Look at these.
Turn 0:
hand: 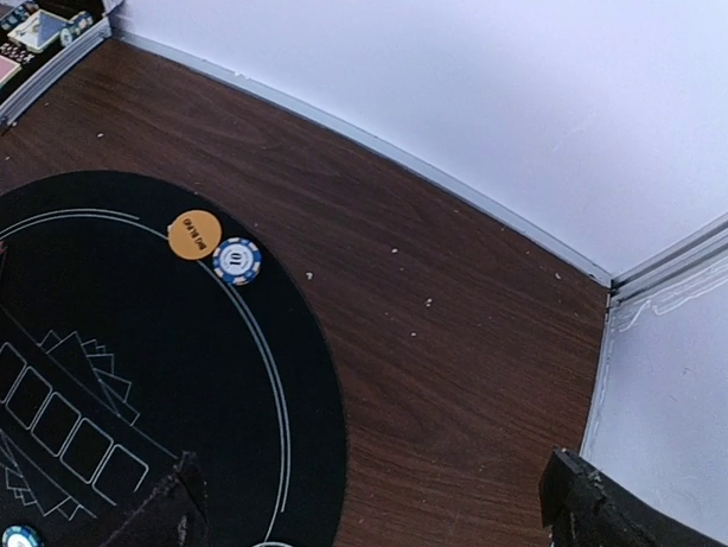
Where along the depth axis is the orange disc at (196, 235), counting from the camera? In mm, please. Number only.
336
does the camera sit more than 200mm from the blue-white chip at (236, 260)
Yes.
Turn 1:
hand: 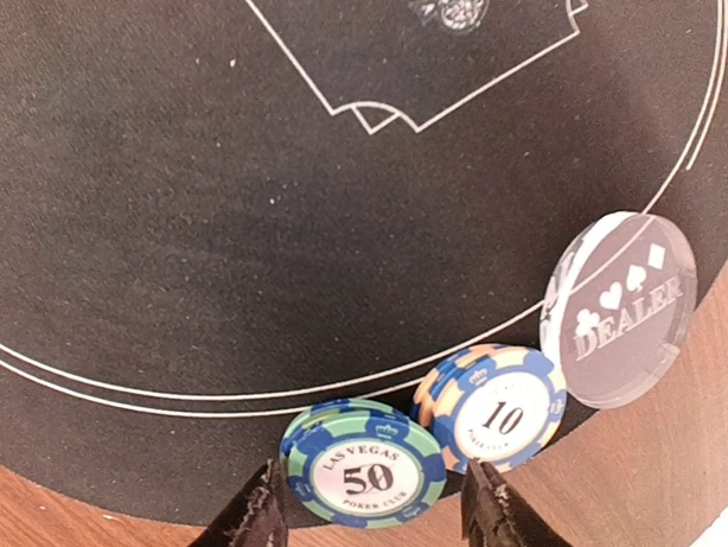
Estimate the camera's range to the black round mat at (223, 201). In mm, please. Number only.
86
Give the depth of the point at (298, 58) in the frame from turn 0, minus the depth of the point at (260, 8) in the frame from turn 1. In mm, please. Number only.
308
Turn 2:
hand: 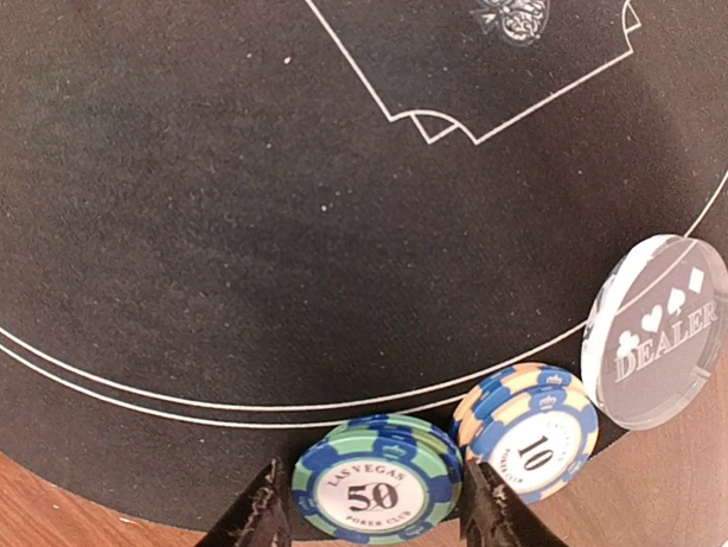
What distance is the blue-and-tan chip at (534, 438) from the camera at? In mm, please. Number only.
91
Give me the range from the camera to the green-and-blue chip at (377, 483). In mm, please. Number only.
82
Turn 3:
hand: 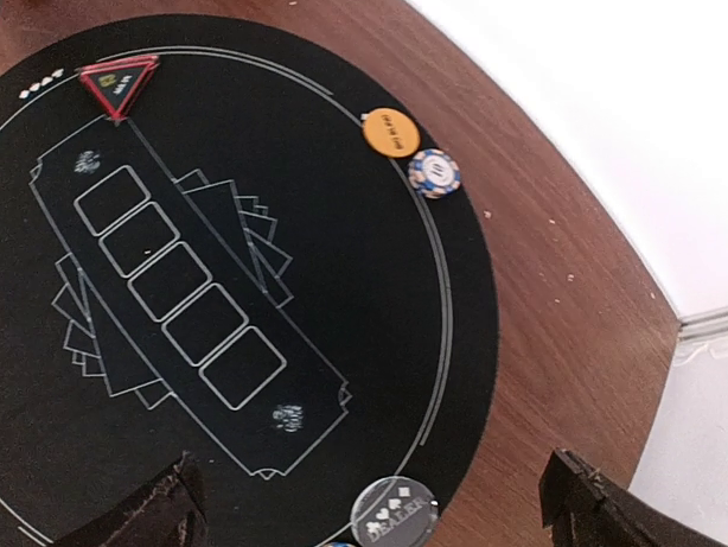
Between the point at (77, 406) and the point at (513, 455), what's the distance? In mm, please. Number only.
317
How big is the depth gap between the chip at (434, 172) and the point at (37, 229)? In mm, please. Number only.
103
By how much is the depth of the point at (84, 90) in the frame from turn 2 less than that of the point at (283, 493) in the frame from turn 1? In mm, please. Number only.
23
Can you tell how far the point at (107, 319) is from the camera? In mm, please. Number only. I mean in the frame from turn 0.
292
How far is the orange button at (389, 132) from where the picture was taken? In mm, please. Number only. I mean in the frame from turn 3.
319
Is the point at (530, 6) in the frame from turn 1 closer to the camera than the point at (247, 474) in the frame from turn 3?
Yes.
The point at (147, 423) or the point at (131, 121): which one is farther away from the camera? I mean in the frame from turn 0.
point at (131, 121)
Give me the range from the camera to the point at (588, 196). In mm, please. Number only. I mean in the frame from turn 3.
412
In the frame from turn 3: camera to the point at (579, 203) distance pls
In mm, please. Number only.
400
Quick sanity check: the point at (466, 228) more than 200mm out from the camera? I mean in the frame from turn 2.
No.
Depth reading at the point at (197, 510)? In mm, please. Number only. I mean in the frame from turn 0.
86
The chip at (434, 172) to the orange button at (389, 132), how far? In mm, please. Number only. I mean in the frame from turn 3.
52
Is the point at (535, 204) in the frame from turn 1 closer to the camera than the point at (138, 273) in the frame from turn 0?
Yes.
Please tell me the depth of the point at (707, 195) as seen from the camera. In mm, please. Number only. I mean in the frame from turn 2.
94
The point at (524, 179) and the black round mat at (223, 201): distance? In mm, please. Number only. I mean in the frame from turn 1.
73
